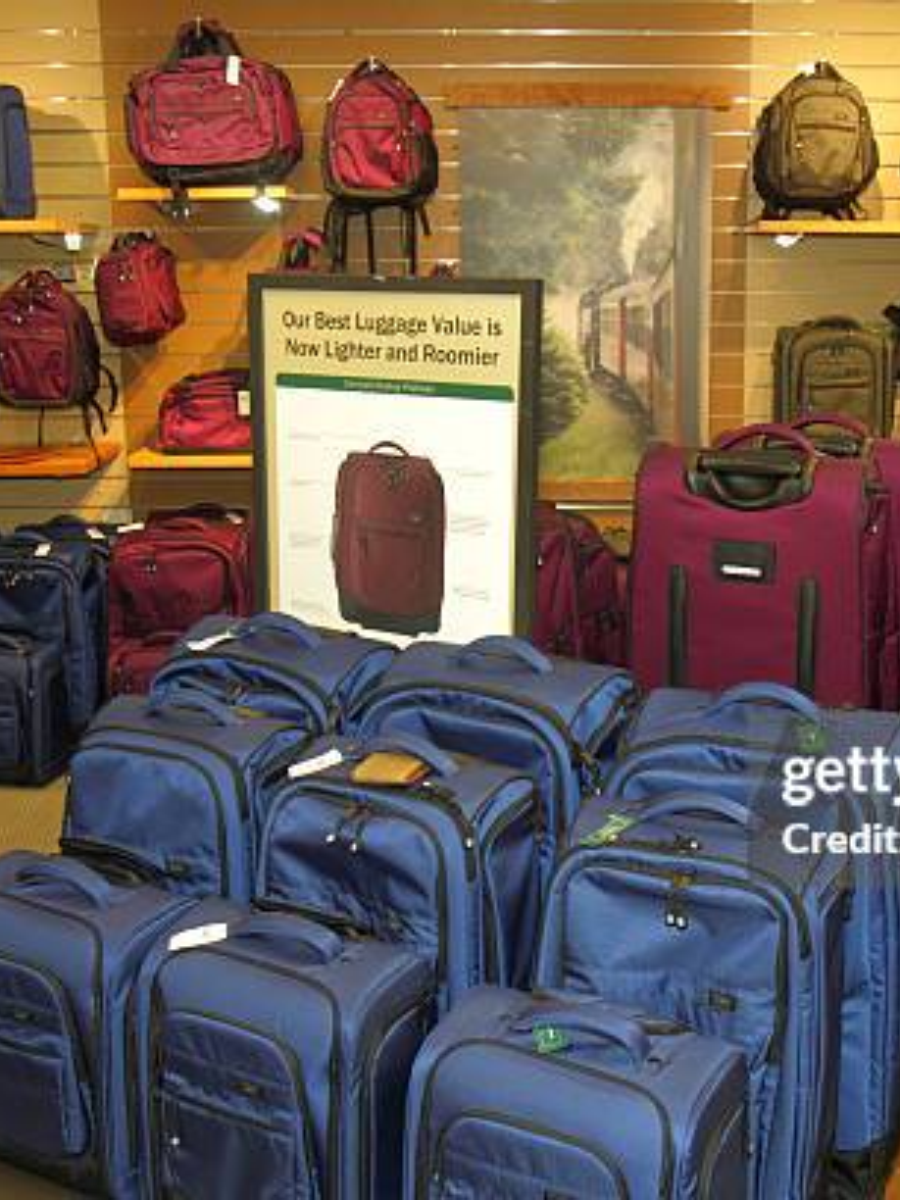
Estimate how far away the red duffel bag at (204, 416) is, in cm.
544.5
